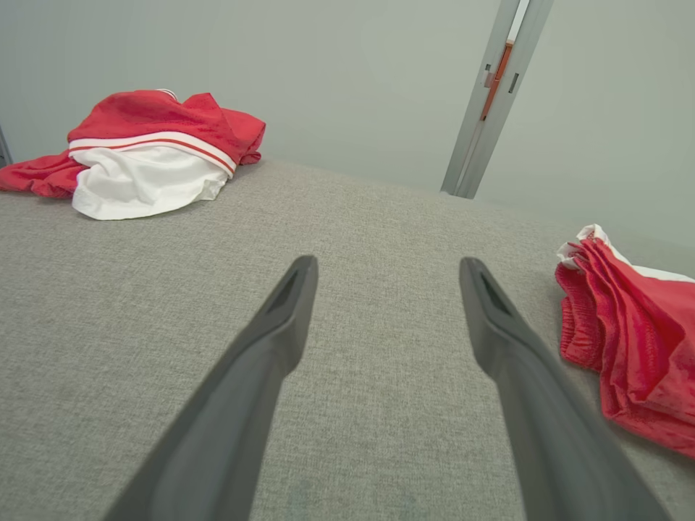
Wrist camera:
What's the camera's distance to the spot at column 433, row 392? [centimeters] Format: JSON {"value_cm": 20.6}
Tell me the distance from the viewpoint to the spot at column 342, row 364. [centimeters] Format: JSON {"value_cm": 21.3}
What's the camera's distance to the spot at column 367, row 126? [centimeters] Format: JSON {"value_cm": 70.1}
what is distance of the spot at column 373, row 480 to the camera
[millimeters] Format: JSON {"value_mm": 170}
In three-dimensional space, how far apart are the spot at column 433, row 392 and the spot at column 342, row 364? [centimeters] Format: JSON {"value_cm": 5.6}
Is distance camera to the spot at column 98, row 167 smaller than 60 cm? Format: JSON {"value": true}
